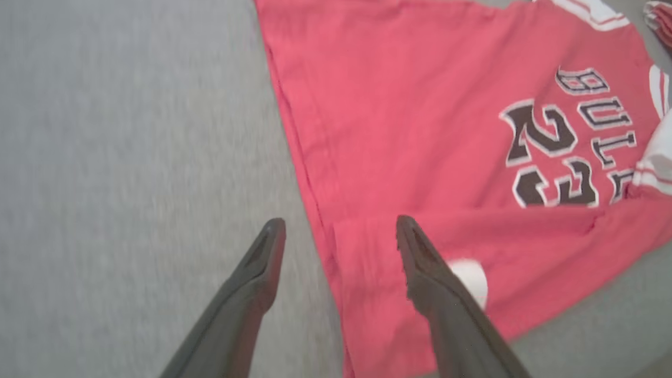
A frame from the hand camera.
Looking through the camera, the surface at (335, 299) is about 14 centimetres away.
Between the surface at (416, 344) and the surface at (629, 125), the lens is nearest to the surface at (416, 344).
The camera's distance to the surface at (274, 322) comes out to 14 centimetres.
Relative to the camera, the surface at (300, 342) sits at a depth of 14 centimetres.
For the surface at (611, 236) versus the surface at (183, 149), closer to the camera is the surface at (183, 149).
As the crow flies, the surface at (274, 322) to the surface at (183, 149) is 10 centimetres.
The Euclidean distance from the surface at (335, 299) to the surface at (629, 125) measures 31 centimetres.
